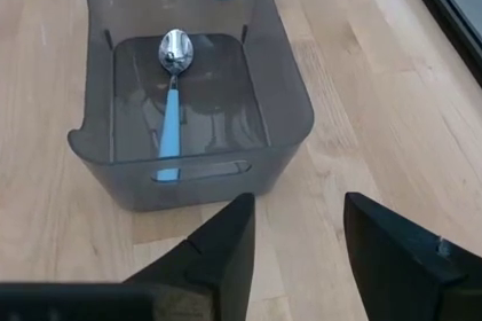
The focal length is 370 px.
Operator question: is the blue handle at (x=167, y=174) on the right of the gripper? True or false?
False.

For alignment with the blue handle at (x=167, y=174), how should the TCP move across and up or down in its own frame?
To line the gripper up with the blue handle at (x=167, y=174) in its own frame, it should move 6.6 cm to the left and 3.6 cm down.

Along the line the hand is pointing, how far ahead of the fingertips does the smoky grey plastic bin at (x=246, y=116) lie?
Roughly 20.8 cm ahead of the tips.

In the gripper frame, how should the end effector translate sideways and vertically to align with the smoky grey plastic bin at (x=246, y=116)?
It's 2.5 cm to the left and 3.4 cm down in the gripper's frame.

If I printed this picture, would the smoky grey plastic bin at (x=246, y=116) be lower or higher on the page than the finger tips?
The smoky grey plastic bin at (x=246, y=116) is higher in the picture.

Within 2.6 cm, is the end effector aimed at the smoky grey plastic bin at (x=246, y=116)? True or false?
False.

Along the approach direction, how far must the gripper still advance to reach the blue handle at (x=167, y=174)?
Something like 9.8 cm.

